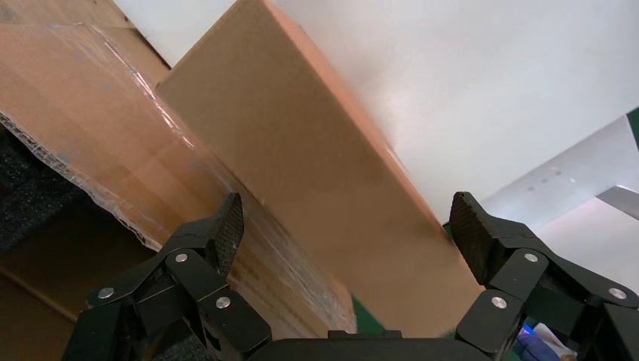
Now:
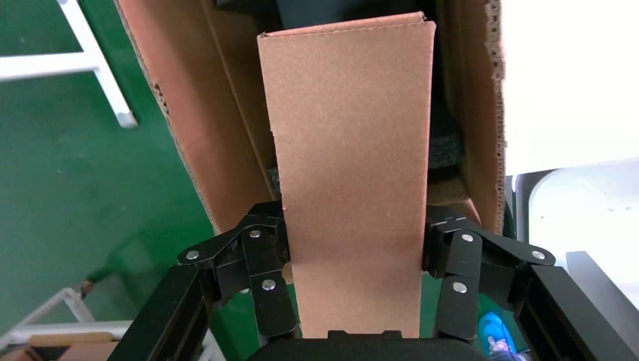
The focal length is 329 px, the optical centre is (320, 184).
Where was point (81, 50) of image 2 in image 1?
out of view
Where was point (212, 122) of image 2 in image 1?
out of view
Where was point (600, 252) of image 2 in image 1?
[544, 226]
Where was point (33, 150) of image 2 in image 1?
out of view
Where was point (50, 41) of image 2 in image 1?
out of view
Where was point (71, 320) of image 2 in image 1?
out of view
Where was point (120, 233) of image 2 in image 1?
out of view
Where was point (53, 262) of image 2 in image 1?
out of view
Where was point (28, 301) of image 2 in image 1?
out of view
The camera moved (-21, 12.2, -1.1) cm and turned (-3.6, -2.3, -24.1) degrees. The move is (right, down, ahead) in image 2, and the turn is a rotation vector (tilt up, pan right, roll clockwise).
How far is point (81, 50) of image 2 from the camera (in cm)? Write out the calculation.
Same point in image 1: out of view, so can't triangulate
Estimated depth ~ 112.9 cm
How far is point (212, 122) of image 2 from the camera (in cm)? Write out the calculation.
Same point in image 1: out of view, so can't triangulate
Estimated depth ~ 36.5 cm
